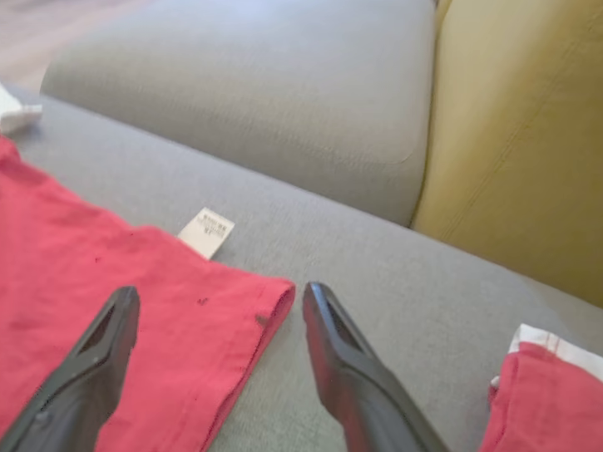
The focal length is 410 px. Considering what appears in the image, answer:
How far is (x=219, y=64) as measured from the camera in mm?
574

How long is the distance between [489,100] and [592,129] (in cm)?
10.1

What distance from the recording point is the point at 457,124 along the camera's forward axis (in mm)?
556

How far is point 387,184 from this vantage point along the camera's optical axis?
1.798 feet

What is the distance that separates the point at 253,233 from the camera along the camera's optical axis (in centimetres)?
29.9

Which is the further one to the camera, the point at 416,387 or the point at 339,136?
the point at 339,136

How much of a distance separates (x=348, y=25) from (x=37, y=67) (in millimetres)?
995

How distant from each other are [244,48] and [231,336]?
52.6 cm

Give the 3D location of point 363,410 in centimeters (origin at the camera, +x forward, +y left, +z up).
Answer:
(7.4, -1.1, -3.3)

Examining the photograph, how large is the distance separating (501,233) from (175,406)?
1.324 feet

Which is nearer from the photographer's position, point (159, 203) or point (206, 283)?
point (206, 283)

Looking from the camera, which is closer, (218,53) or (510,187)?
(510,187)

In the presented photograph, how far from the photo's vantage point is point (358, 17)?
90.4cm

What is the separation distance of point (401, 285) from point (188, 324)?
0.511 feet

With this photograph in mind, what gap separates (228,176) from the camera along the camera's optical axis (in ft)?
1.183

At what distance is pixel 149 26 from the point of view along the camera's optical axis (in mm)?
629

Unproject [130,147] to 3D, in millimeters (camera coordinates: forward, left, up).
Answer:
(353, 151, 72)

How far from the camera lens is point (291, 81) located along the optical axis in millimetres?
581

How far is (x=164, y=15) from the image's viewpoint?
0.674 m

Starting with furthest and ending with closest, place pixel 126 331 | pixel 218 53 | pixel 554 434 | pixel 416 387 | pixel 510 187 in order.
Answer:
pixel 218 53
pixel 510 187
pixel 416 387
pixel 554 434
pixel 126 331

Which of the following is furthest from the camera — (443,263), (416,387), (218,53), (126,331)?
(218,53)

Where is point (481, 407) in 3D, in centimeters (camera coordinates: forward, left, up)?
(24.0, -9.8, -10.1)

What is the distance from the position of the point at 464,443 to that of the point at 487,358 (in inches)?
2.63
